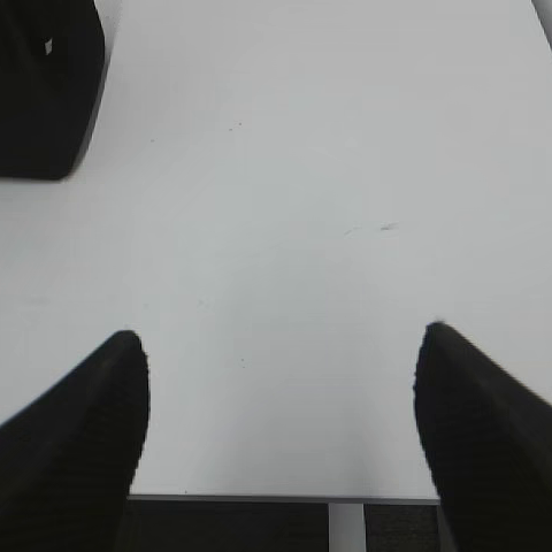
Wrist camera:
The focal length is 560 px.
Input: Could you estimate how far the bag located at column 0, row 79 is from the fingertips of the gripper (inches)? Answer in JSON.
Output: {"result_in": 12.4}
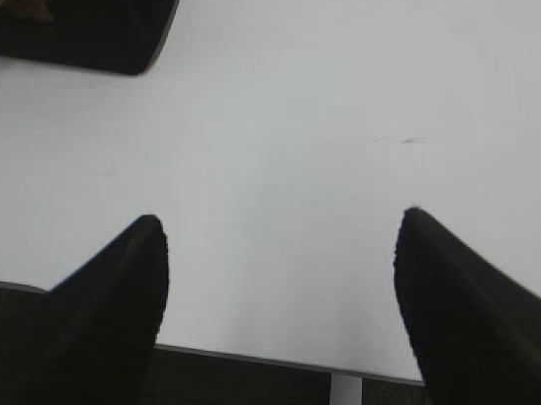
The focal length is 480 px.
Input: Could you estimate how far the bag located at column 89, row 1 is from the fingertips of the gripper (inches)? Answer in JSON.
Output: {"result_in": 12.6}
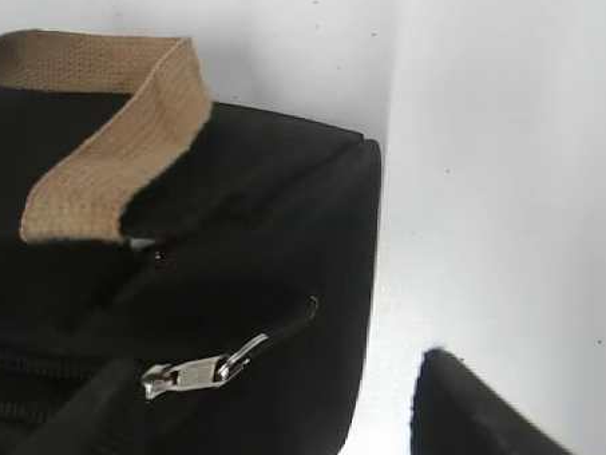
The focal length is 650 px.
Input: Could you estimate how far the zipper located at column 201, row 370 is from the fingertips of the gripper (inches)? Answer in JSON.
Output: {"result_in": 2.6}
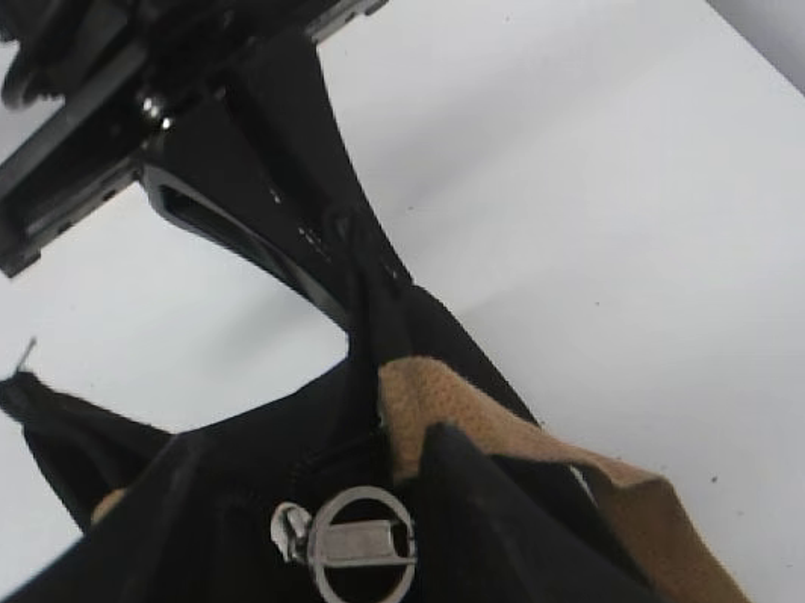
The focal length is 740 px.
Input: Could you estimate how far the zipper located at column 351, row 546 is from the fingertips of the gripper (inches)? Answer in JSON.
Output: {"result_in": 1.1}
